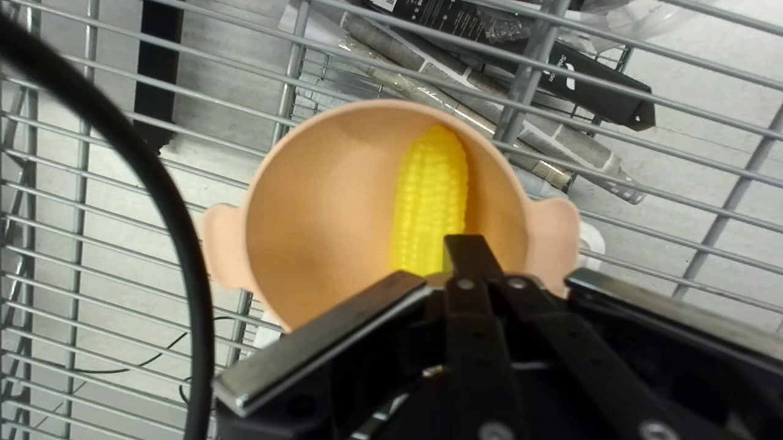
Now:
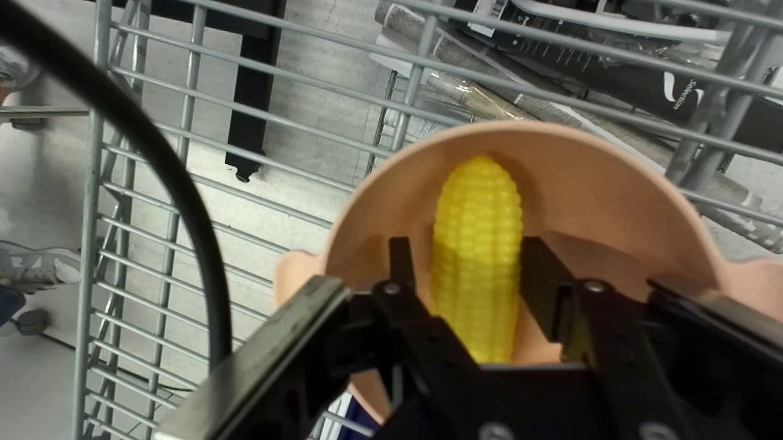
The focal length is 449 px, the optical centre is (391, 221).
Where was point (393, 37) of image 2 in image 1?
[299, 6]
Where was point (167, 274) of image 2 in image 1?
[79, 232]
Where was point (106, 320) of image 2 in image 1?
[18, 281]
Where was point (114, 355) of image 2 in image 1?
[28, 316]
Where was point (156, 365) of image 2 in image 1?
[74, 318]
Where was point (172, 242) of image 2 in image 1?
[82, 203]
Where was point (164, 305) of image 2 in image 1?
[77, 262]
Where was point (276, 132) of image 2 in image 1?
[187, 104]
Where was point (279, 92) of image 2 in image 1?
[187, 61]
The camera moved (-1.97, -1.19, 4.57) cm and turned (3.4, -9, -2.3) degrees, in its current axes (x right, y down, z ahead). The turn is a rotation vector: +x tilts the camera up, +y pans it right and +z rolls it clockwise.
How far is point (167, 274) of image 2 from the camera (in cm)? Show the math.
Same point in image 1: (79, 232)
Lens distortion: small
Corrected for the turn = (79, 232) rotated by (-3.4, 9, 2.3) degrees = (173, 246)
Parallax in y = 246 - 274 = -28 px
Pixels from centre = 246 - 221 = 25 px
Depth = (focal length × move down - pixels from centre × move ahead) / parallax = (449 × (-1.19) - 25 × 4.57) / (-28) = (-534.31 - 114.25) / (-28) = -648.56 / (-28) = 23.2 cm
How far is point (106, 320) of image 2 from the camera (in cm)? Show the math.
Same point in image 1: (18, 281)
Lens distortion: small
Corrected for the turn = (18, 281) rotated by (-3.4, 9, 2.3) degrees = (120, 288)
Parallax in y = 288 - 320 = -32 px
Pixels from centre = 288 - 221 = 67 px
Depth = (focal length × move down - pixels from centre × move ahead) / parallax = (449 × (-1.19) - 67 × 4.57) / (-32) = (-534.31 - 306.19) / (-32) = -840.5 / (-32) = 26.3 cm
